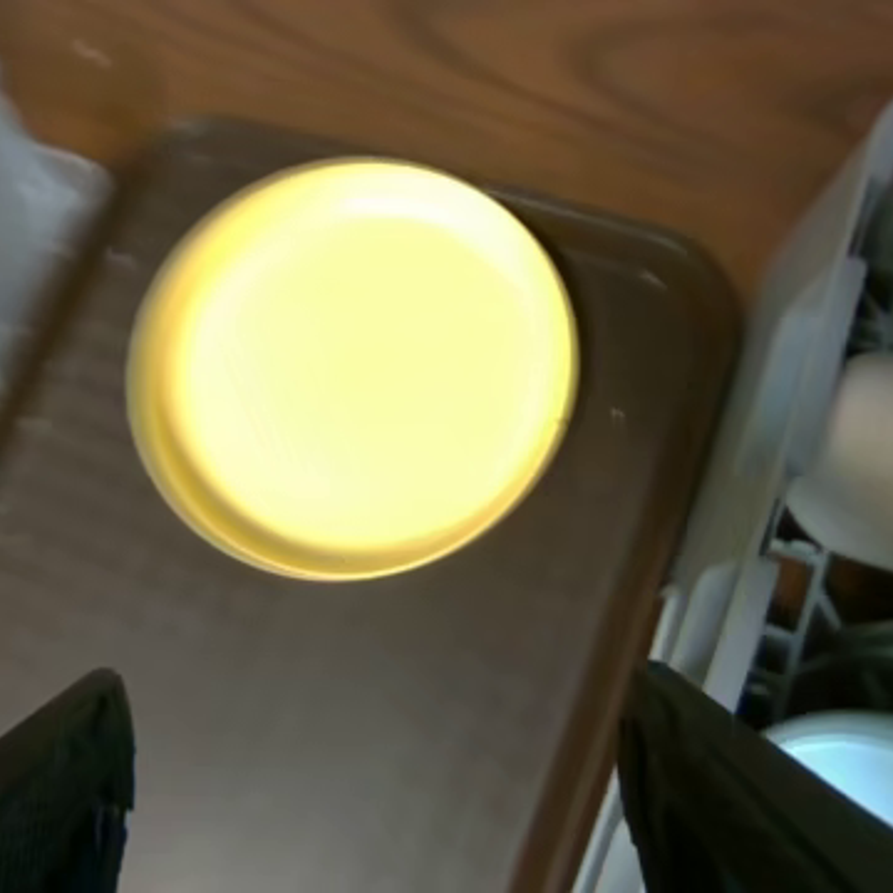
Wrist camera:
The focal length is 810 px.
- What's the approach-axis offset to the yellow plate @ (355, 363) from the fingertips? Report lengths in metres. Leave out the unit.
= 0.265
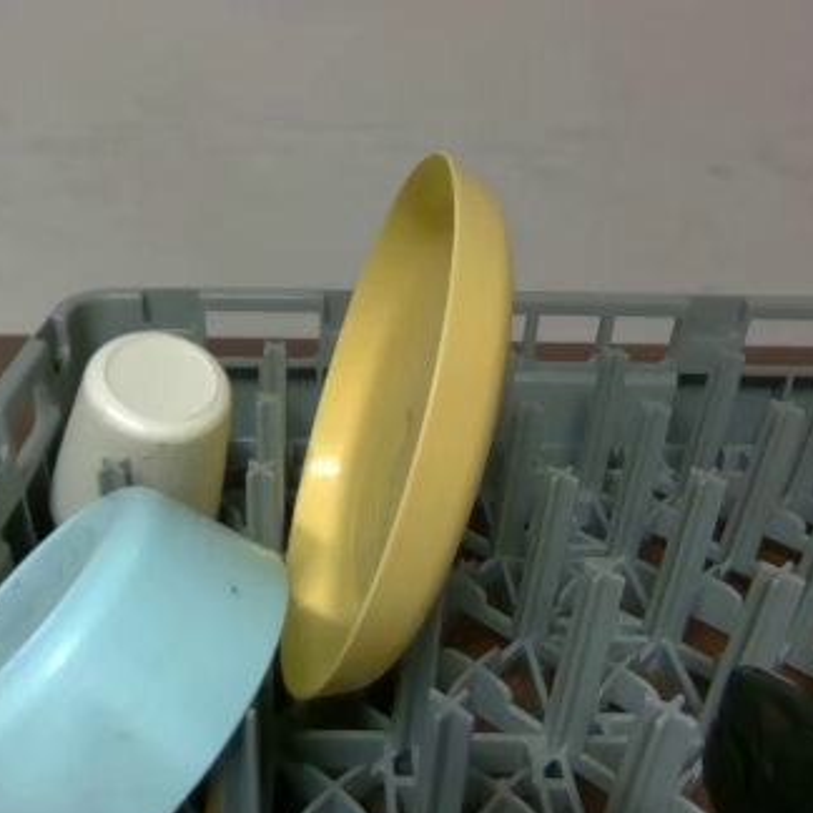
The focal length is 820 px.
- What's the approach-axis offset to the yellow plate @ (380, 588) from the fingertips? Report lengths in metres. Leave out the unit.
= 0.099
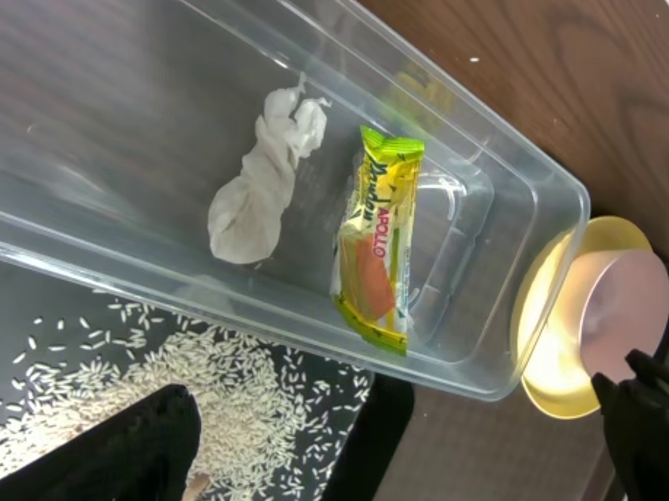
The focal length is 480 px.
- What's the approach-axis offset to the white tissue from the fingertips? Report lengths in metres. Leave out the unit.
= 0.161
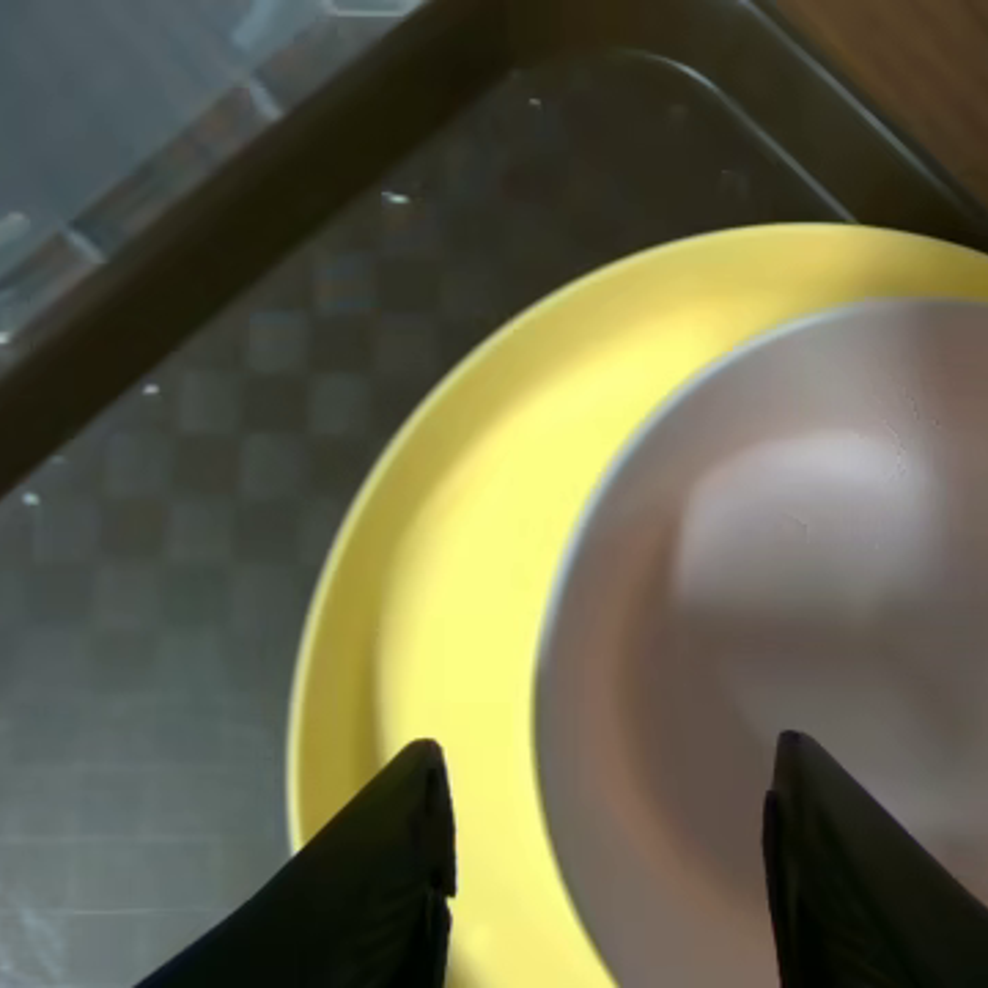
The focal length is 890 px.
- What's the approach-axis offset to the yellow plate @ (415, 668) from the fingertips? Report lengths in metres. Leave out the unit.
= 0.062
